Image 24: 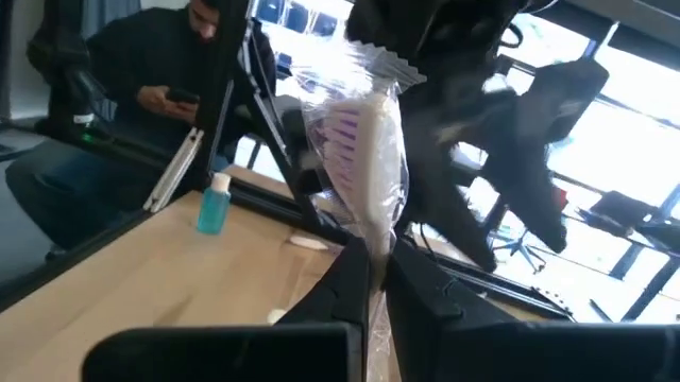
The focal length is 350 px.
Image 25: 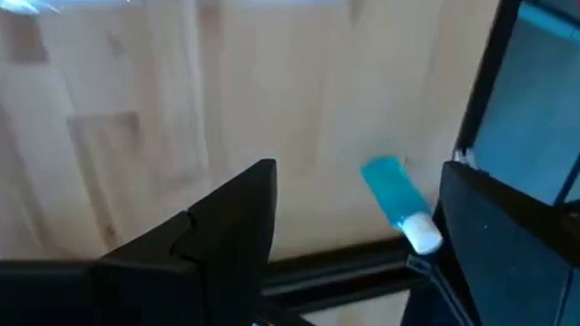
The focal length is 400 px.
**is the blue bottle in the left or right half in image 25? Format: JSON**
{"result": "right"}

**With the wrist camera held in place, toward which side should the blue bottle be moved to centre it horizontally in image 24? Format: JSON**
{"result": "right"}

